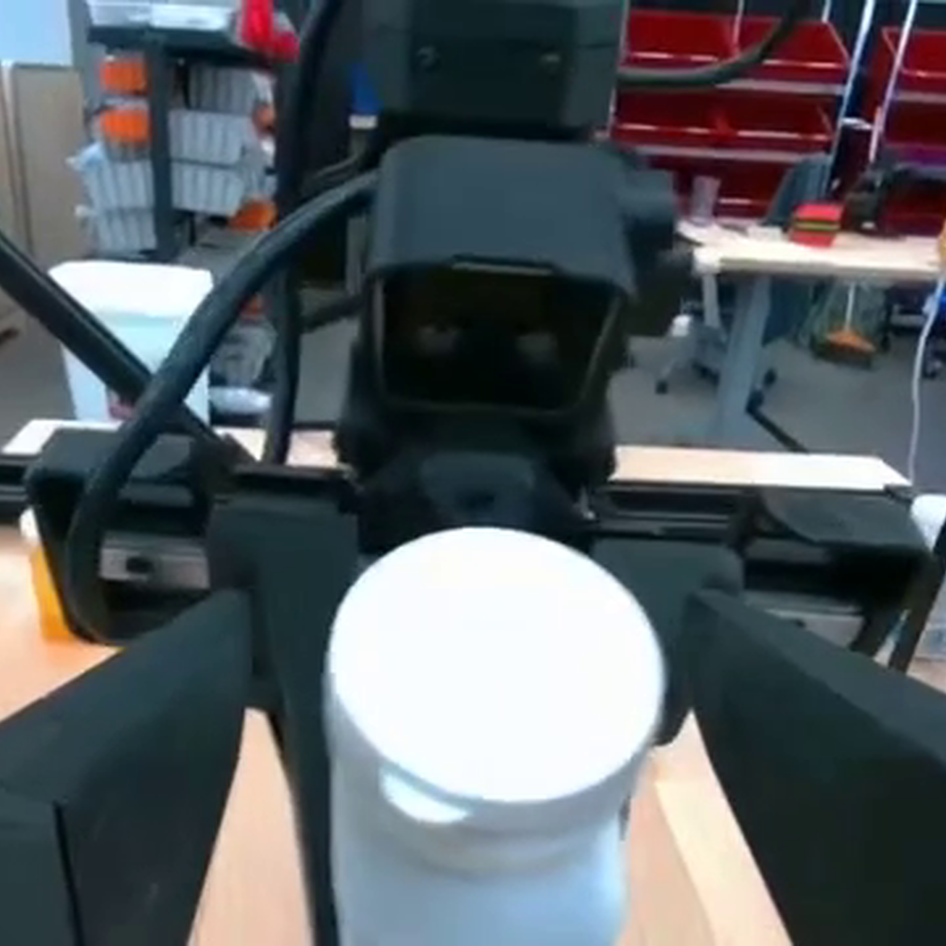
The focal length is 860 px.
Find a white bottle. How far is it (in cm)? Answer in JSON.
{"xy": [492, 658], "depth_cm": 9.1}
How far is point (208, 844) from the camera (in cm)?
9.0
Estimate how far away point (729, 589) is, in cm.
16.0
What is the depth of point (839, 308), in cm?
381.1
